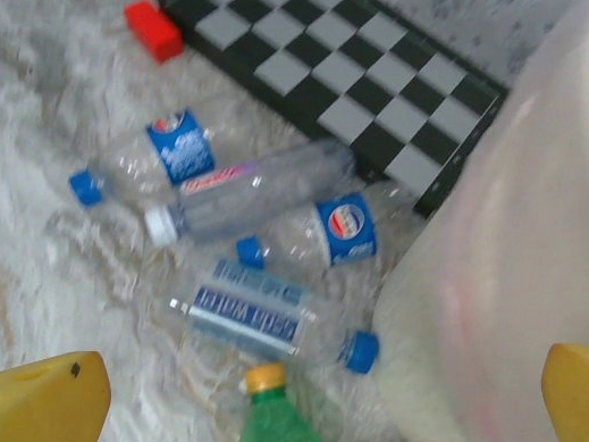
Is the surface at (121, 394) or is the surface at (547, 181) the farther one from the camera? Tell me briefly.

Probably the surface at (121, 394).

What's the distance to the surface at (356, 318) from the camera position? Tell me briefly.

Estimated at 388 mm.

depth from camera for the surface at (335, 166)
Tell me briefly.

Roughly 388 mm from the viewpoint.

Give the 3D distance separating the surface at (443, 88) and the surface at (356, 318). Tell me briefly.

Best guess: 251 mm.

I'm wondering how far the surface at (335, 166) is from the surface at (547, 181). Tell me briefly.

Estimated: 273 mm.

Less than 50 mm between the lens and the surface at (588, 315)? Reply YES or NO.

NO

